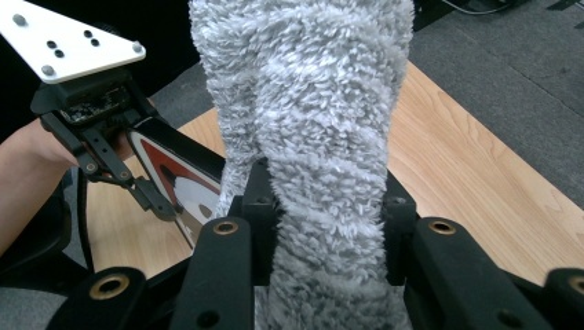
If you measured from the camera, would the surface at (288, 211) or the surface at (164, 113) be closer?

the surface at (288, 211)

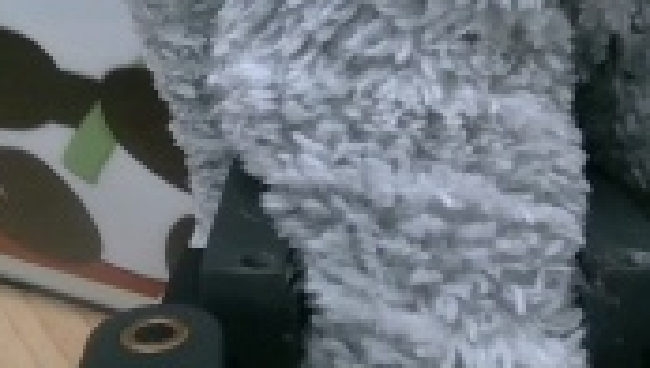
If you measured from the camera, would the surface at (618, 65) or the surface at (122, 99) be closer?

the surface at (618, 65)

